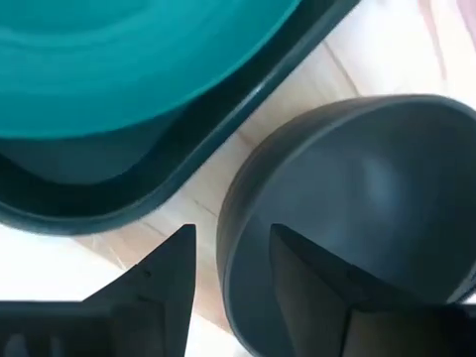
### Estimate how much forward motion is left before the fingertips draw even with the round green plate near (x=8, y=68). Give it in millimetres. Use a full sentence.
The approach-axis offset between the TCP and the round green plate near (x=8, y=68) is 52 millimetres.

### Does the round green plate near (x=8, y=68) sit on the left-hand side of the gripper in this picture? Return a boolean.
True

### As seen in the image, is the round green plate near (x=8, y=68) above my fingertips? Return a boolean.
True.

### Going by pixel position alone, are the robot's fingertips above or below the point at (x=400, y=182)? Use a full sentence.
In the image, the robot's fingertips are below the point at (x=400, y=182).

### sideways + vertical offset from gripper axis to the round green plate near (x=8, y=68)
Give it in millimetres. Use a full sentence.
To line the gripper up with the round green plate near (x=8, y=68) in its own frame, it should move 95 millimetres to the left and 53 millimetres up.

